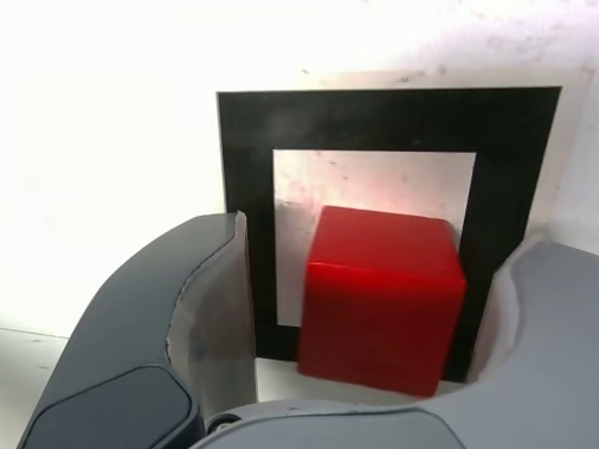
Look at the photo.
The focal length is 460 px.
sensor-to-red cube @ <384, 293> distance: 4.8 in
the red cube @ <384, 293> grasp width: 1.6 in
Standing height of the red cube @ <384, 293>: 1.6 in
